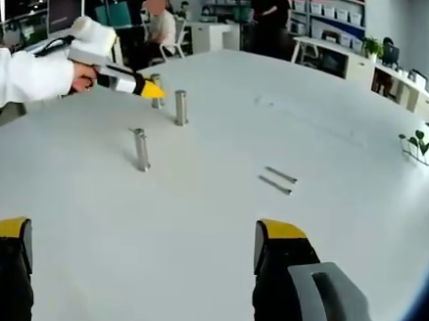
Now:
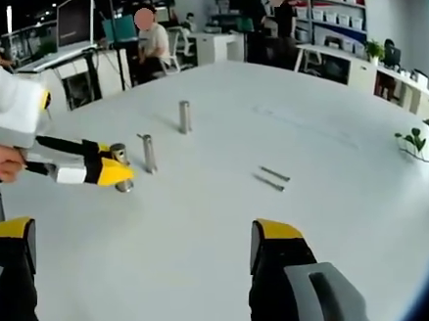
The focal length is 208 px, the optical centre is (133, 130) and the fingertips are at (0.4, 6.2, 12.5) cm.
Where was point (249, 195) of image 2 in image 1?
[251, 195]
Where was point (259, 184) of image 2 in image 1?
[263, 185]
